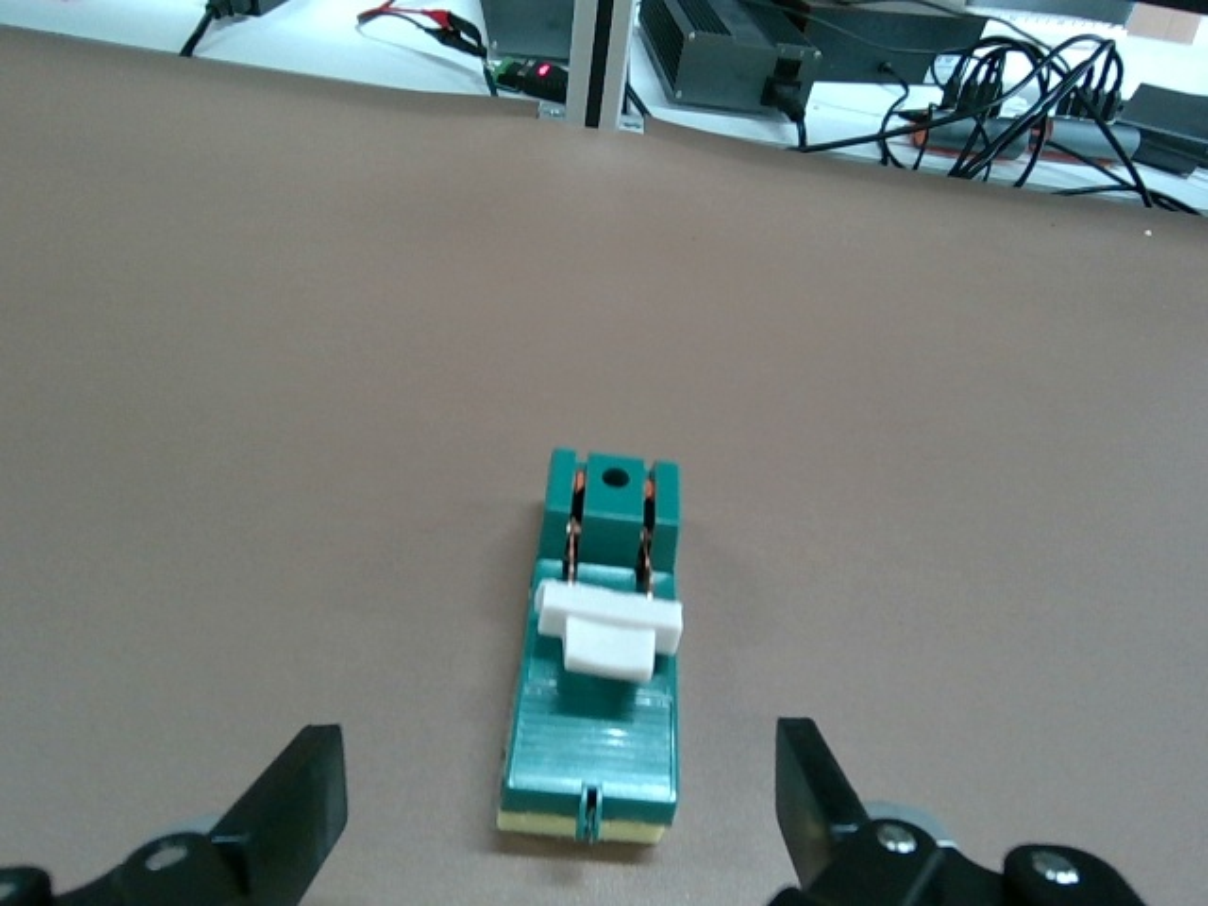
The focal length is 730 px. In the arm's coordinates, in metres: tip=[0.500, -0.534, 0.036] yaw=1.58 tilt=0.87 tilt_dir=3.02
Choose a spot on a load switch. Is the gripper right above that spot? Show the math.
Load switch: at (589, 725)
Spot straight below the gripper: (558, 764)
Gap right in the image ≈ 0.007 m
Gap up in the image ≈ 0.010 m
Image right, in the arm's axes = (cos(yaw), sin(yaw)) = (cos(1.58), sin(1.58)) = (-0.009, 1.000)
Image up, in the arm's axes = (-sin(yaw), cos(yaw)) = (-1.000, -0.009)
Move = gap right × image right + gap up × image up = 0.007 × (-0.009, 1.000) + 0.010 × (-1.000, -0.009) = (-0.010, 0.007) m
Goal = tip + move = (0.500, -0.534) + (-0.010, 0.007) = (0.490, -0.527) m
Length of the move = √((-0.010)² + 0.007²) = 0.012 m
Lined up (within 0.02 m)? 0.012 < 0.02, so yes
